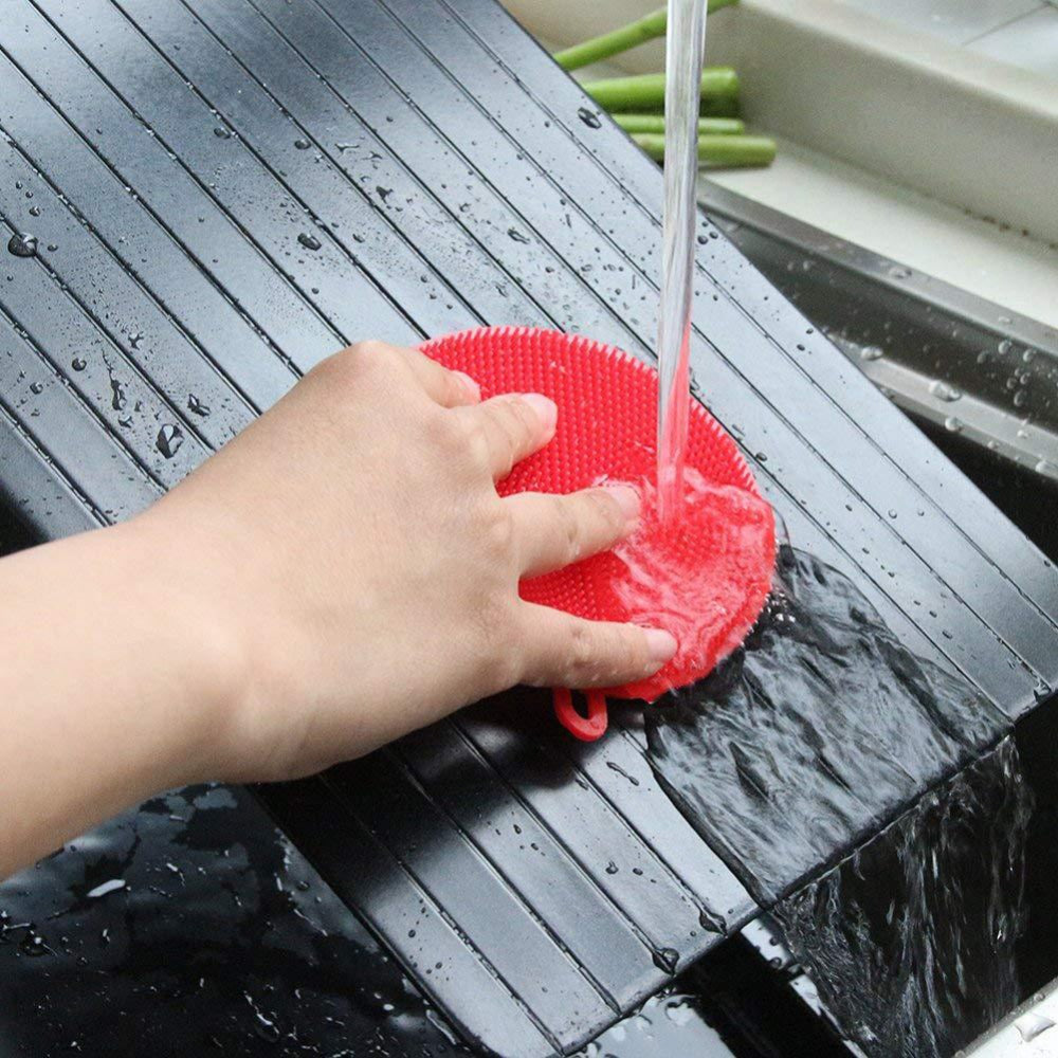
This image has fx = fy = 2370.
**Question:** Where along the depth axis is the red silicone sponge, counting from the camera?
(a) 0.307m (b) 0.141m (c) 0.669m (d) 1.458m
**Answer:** c

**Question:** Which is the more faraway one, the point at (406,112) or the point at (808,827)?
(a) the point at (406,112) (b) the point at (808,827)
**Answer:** a

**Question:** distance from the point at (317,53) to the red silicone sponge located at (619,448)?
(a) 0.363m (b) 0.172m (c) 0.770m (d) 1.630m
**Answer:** b

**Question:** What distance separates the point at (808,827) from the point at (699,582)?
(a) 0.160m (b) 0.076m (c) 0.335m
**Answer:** b

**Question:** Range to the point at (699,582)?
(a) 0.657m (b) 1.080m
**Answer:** a

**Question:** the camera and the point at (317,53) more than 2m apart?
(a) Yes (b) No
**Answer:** b

